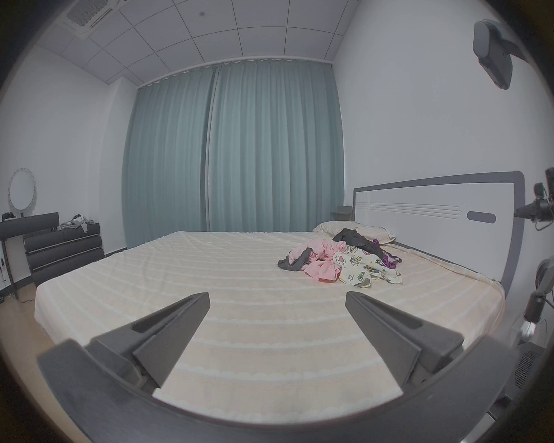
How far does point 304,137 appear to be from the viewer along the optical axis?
1.708 meters

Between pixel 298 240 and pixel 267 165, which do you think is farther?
pixel 267 165

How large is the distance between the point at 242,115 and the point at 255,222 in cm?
138.8

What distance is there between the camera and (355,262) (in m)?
0.574

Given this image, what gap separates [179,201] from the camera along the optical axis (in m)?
1.732

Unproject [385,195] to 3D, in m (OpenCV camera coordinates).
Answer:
(0.862, -0.204, 1.012)

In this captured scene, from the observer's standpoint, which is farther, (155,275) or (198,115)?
(198,115)

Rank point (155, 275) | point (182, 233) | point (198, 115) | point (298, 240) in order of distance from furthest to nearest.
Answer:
point (198, 115)
point (182, 233)
point (298, 240)
point (155, 275)

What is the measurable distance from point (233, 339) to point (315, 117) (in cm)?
223.0

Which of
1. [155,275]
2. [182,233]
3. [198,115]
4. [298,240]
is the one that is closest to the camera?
[155,275]

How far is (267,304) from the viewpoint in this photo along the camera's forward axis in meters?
0.415

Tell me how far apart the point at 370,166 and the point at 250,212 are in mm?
1387

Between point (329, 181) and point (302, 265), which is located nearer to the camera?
point (302, 265)

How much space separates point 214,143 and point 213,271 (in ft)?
5.485

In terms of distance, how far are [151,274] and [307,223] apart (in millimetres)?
1668

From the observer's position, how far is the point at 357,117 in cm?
129.4

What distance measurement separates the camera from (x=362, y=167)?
1.347m

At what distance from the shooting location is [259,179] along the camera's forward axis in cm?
174.9

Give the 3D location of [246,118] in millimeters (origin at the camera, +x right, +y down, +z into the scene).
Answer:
(-379, -1309, 1649)

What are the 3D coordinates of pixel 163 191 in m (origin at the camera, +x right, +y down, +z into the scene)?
(-1.521, -0.412, 1.712)

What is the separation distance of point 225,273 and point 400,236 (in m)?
1.118

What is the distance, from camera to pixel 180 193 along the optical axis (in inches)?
67.77

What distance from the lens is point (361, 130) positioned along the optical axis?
50.63 inches
